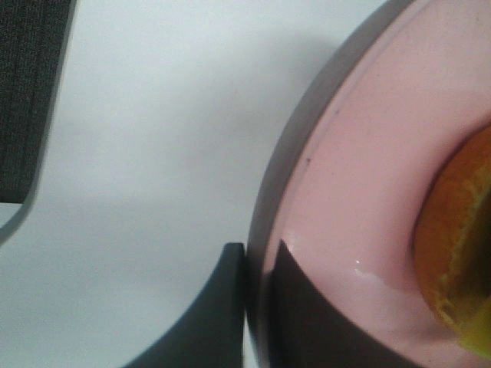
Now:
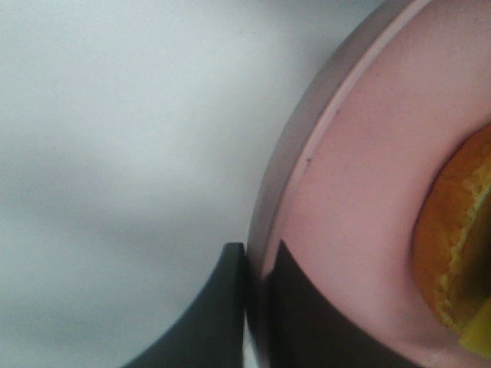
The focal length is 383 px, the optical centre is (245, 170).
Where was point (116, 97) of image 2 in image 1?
[273, 34]
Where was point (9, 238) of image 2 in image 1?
[215, 164]
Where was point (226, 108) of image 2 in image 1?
[345, 24]
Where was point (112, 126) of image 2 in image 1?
[272, 60]
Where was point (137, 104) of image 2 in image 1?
[287, 36]
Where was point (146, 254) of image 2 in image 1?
hidden
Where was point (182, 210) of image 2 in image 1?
hidden
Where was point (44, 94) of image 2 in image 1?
[226, 44]
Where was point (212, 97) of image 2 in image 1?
[335, 17]
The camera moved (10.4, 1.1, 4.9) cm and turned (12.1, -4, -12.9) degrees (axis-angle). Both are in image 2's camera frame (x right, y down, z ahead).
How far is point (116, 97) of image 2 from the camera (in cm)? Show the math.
In image 1: (273, 34)
Lens distortion: small
With the camera's turn undone = (273, 34) rotated by (-12.1, 4, 12.9) degrees = (318, 131)
Shift in x = 318 - 116 = 202 px
Pixels from centre = 318 - 245 = 73 px
Depth = (focal length * move right - pixels from centre * move ahead) / shift = (383 * 10.4 - 73 * 4.9) / 202 = (3983.2 - 357.7) / 202 = 3625.5 / 202 = 17.9 cm
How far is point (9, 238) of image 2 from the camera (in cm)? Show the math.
In image 1: (215, 164)
Lens distortion: small
With the camera's turn undone = (215, 164) rotated by (-12.1, 4, 12.9) degrees = (234, 241)
Shift in x = 234 - 9 = 225 px
Pixels from centre = 234 - 245 = -11 px
Depth = (focal length * move right - pixels from centre * move ahead) / shift = (383 * 10.4 - (-11) * 4.9) / 225 = (3983.2 - (-53.9)) / 225 = 4037.1 / 225 = 17.9 cm
